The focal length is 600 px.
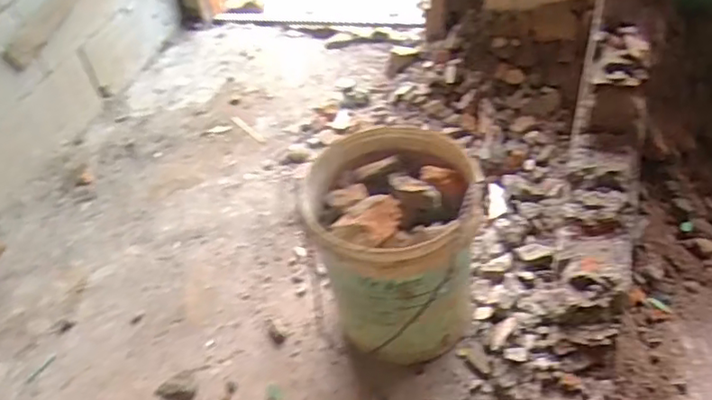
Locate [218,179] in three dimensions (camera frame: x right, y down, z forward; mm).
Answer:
(-345, -51, 1519)

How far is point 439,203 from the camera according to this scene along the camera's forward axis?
1002 mm

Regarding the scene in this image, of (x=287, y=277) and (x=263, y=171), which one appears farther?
(x=263, y=171)

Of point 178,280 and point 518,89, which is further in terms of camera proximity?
point 518,89

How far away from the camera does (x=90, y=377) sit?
1.18m

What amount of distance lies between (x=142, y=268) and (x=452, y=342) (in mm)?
698

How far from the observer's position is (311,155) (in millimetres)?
1580

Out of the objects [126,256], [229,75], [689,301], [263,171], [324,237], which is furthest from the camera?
[229,75]

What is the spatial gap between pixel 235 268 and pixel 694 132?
3.773 ft

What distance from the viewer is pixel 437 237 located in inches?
36.38

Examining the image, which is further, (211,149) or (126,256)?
(211,149)

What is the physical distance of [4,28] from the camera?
4.481ft

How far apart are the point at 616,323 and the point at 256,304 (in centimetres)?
70.9

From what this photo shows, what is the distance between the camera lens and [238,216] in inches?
56.46

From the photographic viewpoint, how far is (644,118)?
1294mm

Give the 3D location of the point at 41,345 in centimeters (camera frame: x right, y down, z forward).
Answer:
(-64.4, 29.9, 124.1)

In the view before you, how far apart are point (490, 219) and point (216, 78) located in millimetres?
873

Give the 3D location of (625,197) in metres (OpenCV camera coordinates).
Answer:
(0.551, -0.005, 1.240)

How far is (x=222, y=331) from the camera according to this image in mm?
1238

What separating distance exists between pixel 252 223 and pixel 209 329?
28.2 centimetres

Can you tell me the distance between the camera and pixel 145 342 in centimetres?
123.1

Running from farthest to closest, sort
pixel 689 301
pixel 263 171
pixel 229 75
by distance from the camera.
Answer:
1. pixel 229 75
2. pixel 263 171
3. pixel 689 301

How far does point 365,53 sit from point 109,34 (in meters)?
0.70
